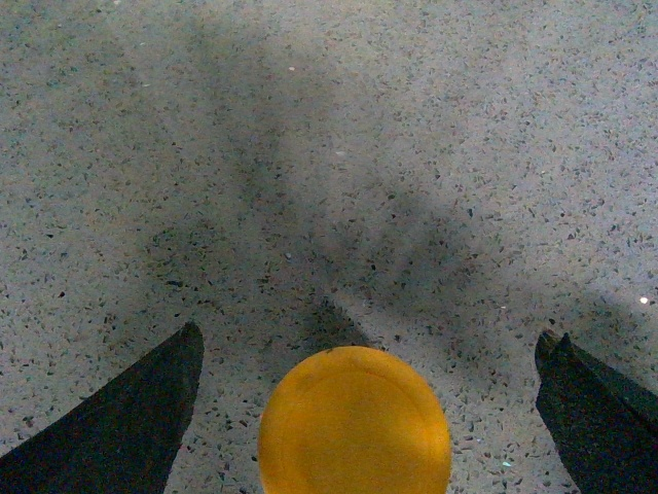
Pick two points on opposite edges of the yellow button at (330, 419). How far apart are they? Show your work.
True span: about 3.9 cm
Endpoints: (261, 419), (446, 419)
Span in the image = 446 - 261 = 185 px
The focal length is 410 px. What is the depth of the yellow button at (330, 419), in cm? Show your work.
Distance = focal length * true span / span in the image = 410 * 3.9 / 185 = 8.6 cm
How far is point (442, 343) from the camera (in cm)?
15.3
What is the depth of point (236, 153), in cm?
18.7
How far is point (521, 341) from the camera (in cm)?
15.3
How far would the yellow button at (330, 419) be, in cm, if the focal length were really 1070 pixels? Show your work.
Distance = focal length * true span / span in the image = 1070 * 3.9 / 185 = 22.6 cm
